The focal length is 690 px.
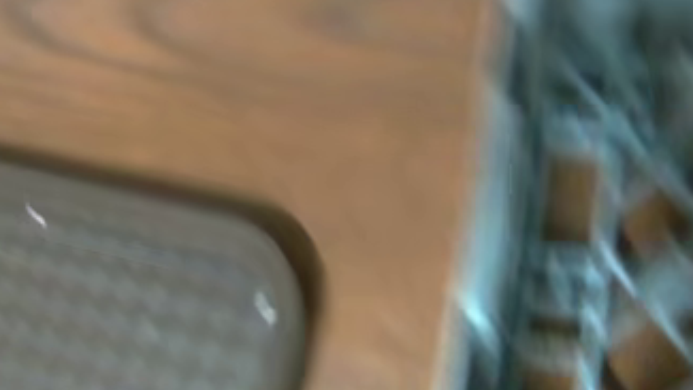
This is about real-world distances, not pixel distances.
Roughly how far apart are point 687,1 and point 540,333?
0.425 feet

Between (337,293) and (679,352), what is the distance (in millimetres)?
134

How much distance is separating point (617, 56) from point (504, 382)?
0.14m

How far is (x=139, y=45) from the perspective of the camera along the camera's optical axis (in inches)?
14.42

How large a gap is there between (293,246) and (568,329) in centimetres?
12.2

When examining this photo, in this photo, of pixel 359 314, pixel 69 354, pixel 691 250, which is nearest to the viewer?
pixel 691 250

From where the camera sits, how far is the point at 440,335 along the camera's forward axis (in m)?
0.29

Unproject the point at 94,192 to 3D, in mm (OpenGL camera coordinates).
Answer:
(-127, 1, -343)

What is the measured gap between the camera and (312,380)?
29.9 cm

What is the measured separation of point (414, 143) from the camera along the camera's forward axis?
12.41 inches

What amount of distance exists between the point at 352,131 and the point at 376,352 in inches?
4.00

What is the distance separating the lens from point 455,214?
303 mm

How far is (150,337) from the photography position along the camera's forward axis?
319 mm

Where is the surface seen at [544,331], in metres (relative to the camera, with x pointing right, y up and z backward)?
(0.075, -0.052, -0.267)

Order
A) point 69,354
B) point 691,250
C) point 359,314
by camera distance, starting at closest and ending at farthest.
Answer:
point 691,250, point 359,314, point 69,354

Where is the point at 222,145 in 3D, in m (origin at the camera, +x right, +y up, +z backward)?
(-0.061, 0.024, -0.339)

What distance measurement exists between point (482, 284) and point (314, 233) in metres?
0.13

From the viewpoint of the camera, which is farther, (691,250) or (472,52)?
(472,52)

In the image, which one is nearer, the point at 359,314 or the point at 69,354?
the point at 359,314

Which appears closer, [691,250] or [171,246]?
[691,250]

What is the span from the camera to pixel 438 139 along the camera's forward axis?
1.026 ft

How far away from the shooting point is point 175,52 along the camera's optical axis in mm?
359

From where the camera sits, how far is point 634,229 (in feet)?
0.90
